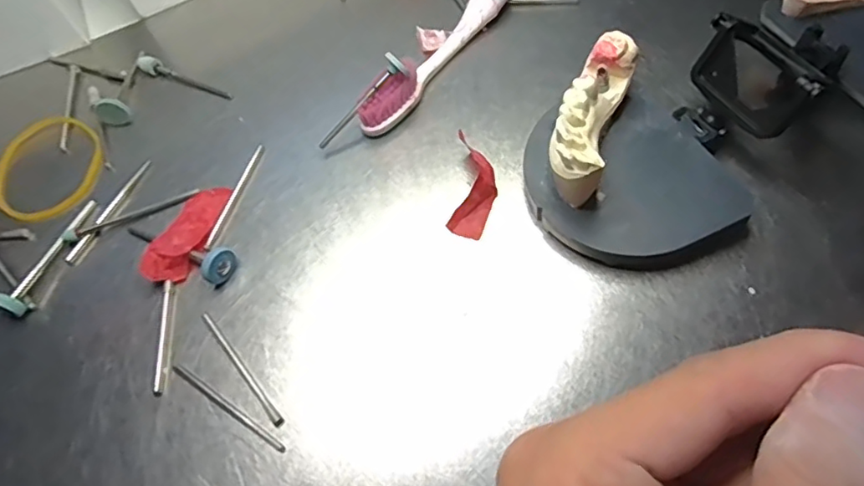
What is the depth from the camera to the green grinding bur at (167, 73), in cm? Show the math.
Edge pixels: (138, 56), (228, 100)
True size parallel to the image plane ≈ 4.1 cm
Size in the image = √((228 − 138)² + (100 − 56)²) = 100 px
Focal length ≈ 570 px
Depth = focal length × true size ÷ size in the image = 570 × 4.1 ÷ 100 = 23.4 cm
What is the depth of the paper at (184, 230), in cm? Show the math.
Edge pixels: (217, 188), (153, 283)
True size parallel to the image plane ≈ 3.9 cm
Size in the image = √((217 − 153)² + (283 − 188)²) = 115 px
Depth = focal length × true size ÷ size in the image = 570 × 3.9 ÷ 115 = 19.3 cm
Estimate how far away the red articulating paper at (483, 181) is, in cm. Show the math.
Edge pixels: (463, 132), (450, 232)
True size parallel to the image plane ≈ 3.5 cm
Size in the image = √((463 − 450)² + (232 − 132)²) = 101 px
Depth = focal length × true size ÷ size in the image = 570 × 3.5 ÷ 101 = 19.8 cm
